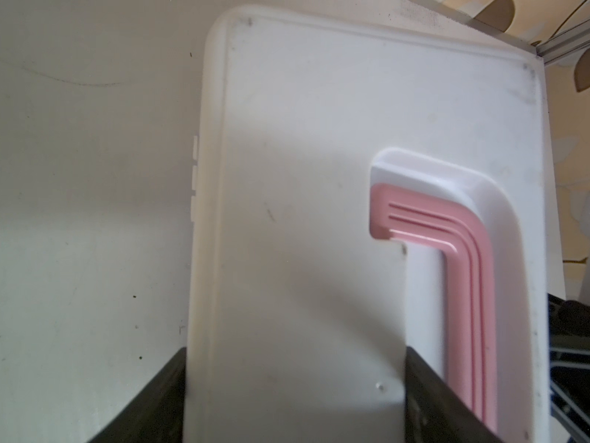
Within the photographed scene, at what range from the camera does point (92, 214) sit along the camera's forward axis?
0.533ft

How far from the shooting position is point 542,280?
3.98 inches

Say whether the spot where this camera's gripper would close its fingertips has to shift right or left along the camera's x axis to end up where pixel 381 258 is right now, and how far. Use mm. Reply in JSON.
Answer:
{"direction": "right", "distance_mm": 30}

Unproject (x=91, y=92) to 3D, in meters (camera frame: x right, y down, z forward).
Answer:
(-0.137, -0.081, 0.165)

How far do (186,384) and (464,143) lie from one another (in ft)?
0.424

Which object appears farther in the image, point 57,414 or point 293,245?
point 57,414

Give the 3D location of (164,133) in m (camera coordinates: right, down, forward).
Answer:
(-0.097, -0.061, 0.183)

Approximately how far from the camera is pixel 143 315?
0.172 meters

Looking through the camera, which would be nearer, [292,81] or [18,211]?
[292,81]

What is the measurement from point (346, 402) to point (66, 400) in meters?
0.181

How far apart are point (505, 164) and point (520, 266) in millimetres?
39

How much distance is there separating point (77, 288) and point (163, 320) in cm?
5.6

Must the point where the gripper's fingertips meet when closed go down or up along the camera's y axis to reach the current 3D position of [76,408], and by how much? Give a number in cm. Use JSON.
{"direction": "down", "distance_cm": 5.9}

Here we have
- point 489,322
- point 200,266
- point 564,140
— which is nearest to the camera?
point 200,266

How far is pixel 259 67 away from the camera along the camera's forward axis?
0.080 meters

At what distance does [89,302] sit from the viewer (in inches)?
6.29

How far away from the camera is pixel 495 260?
104 mm

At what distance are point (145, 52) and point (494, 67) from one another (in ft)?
0.707

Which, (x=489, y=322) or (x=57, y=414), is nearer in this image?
(x=489, y=322)

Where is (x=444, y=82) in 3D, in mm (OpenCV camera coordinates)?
(58, -50, 95)

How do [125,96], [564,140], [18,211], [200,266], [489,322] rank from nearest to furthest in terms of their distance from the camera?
1. [200,266]
2. [489,322]
3. [18,211]
4. [125,96]
5. [564,140]

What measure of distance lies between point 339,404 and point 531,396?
0.082m

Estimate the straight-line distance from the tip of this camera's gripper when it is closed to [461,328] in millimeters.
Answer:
70

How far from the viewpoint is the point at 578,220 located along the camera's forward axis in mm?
490

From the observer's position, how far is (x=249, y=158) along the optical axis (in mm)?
79

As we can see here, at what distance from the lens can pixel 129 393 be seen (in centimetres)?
16.7

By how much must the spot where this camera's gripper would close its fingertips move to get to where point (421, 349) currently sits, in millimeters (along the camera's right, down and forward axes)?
(52, -2, 7)
